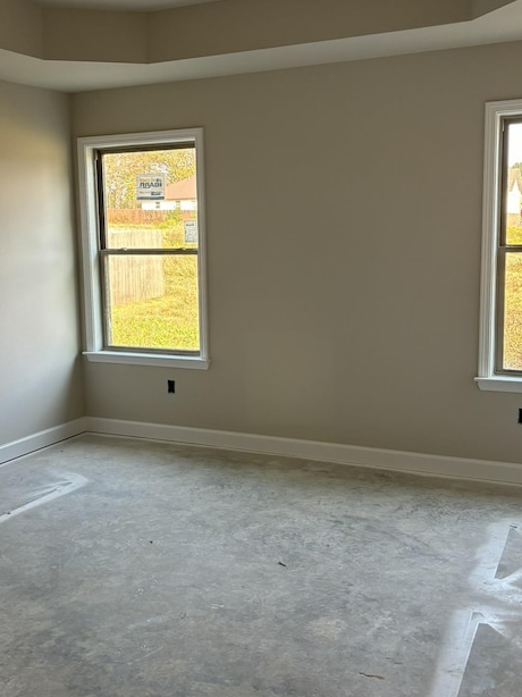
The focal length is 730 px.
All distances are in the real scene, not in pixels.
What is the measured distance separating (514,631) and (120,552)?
1793 mm

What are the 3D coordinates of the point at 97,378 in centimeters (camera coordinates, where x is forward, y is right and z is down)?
(573, -130, 24)

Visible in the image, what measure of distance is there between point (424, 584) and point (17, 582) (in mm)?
1801

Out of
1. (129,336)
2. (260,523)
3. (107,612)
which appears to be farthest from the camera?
(129,336)

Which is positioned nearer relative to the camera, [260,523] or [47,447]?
[260,523]

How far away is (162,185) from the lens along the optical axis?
17.6 feet

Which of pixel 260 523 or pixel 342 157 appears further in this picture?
pixel 342 157

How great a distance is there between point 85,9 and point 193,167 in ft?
4.18

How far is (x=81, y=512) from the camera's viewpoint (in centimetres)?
405

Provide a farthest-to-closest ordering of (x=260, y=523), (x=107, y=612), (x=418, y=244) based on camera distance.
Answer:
(x=418, y=244) > (x=260, y=523) > (x=107, y=612)

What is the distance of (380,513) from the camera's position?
404 cm

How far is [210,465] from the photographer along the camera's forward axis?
16.0 feet

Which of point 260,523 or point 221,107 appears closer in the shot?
point 260,523

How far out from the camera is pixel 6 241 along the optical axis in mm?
4938

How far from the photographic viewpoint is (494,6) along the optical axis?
11.8 ft

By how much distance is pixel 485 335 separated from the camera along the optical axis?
4487 millimetres

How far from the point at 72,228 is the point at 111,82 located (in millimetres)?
1151

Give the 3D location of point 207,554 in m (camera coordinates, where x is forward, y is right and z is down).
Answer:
(3.52, -0.26, 0.99)

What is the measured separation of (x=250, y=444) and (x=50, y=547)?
6.26 feet

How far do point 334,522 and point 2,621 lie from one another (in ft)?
5.76

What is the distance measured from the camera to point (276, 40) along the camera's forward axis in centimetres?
418

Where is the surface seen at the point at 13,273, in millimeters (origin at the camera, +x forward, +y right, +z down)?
(5016, -1734, -528)

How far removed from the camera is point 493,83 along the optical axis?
14.1 feet
